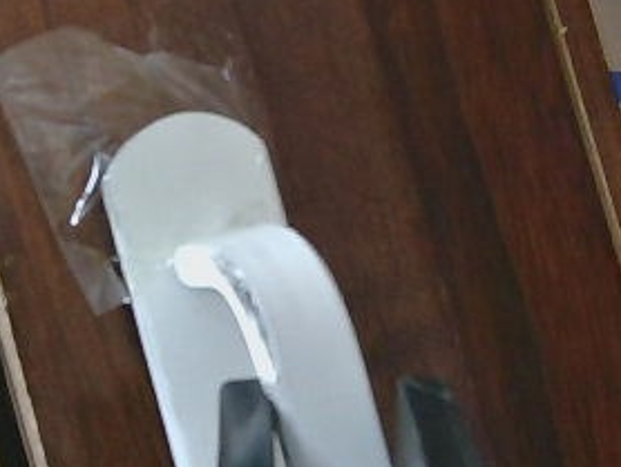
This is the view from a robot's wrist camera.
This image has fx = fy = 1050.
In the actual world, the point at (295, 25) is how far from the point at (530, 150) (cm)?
~12.3 cm
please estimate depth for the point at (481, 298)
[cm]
~28.9 cm
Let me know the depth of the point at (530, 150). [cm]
~29.4 cm
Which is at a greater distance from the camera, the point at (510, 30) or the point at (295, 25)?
the point at (510, 30)
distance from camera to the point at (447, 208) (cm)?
~28.7 cm
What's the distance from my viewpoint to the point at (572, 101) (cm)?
~29.9 cm
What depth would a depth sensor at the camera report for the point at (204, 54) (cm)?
~18.2 cm
